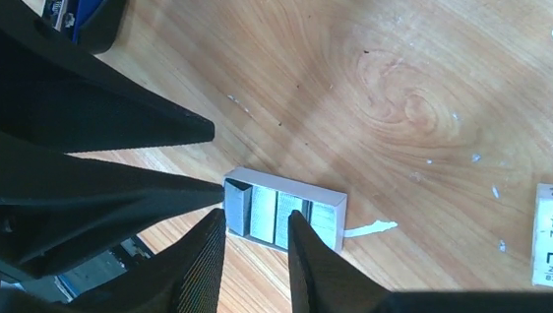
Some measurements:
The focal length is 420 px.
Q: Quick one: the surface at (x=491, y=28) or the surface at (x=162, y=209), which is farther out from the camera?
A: The surface at (x=162, y=209)
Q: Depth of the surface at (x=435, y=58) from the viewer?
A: Roughly 14.9 centimetres
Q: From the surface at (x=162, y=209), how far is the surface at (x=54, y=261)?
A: Roughly 4.5 centimetres
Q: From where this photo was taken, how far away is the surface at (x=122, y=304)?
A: Roughly 6.7 centimetres
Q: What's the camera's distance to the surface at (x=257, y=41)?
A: Roughly 18.1 centimetres
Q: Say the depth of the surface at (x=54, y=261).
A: Roughly 16.0 centimetres
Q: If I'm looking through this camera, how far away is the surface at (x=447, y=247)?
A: Roughly 16.6 centimetres
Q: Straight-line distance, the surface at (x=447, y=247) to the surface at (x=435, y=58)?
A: Roughly 7.3 centimetres
